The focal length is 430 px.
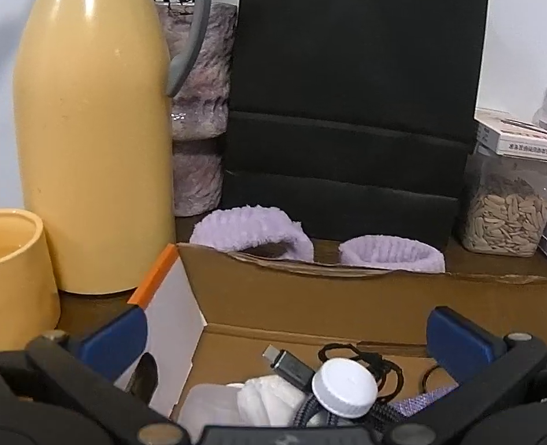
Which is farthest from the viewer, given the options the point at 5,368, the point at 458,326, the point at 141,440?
the point at 458,326

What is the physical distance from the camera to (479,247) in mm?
453

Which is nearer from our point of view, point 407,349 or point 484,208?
point 407,349

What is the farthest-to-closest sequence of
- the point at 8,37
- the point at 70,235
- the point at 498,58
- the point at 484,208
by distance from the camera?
the point at 8,37 → the point at 498,58 → the point at 484,208 → the point at 70,235

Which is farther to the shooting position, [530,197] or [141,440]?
[530,197]

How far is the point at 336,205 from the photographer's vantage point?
1.503 feet

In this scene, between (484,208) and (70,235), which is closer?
(70,235)

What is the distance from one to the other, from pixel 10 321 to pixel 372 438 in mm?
278

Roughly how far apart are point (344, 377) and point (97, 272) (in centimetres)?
23.0

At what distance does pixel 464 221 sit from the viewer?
1.519ft

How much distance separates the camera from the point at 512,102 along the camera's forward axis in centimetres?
49.2

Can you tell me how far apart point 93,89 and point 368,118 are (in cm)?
26.8

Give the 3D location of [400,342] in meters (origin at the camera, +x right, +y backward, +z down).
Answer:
(0.094, -0.303, 0.090)

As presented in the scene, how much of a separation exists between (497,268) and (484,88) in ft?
0.771

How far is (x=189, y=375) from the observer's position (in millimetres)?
268

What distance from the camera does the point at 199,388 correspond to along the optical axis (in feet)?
0.701

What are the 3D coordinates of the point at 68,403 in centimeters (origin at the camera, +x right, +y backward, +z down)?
(-4.2, -7.5, 3.7)

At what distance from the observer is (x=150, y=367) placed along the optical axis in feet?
0.730

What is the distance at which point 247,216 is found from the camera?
351mm

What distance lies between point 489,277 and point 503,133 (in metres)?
0.165

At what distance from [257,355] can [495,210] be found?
0.309 m

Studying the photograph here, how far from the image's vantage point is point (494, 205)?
1.401 ft

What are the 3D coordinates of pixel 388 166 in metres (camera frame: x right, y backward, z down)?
(0.120, -0.436, -0.058)
